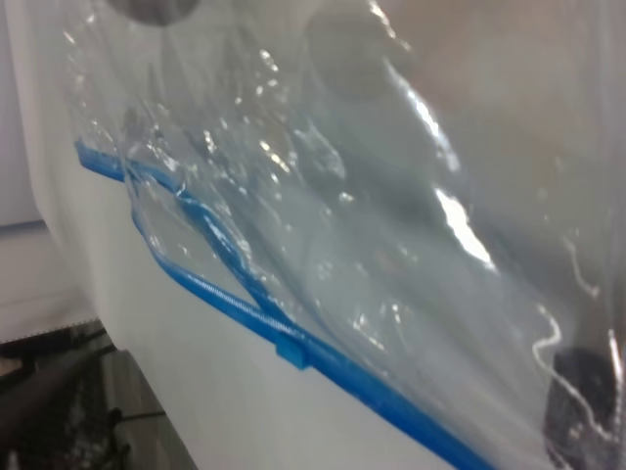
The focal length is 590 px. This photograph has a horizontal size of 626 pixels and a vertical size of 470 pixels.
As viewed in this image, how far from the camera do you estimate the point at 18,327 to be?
5.390 ft

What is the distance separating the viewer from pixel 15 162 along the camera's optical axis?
0.901 m

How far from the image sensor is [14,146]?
883 mm

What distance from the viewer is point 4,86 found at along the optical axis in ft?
2.624

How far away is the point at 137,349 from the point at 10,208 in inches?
25.73

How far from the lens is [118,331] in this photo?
475 millimetres

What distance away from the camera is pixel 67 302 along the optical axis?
1.650m

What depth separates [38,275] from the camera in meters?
1.497

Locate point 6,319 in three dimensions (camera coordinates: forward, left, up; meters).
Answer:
(1.591, 0.816, -0.222)

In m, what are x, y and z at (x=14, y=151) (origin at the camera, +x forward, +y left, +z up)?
(0.888, 0.444, 0.124)

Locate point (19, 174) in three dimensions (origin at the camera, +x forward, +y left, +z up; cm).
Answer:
(92.0, 45.2, 9.3)

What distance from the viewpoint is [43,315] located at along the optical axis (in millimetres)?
1654

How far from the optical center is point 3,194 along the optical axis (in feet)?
3.065
